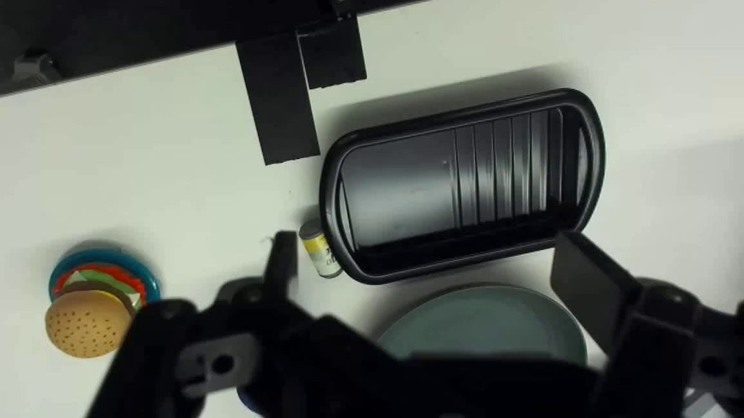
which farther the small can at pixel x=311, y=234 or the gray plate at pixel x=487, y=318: gray plate
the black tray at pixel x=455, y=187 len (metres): 0.25
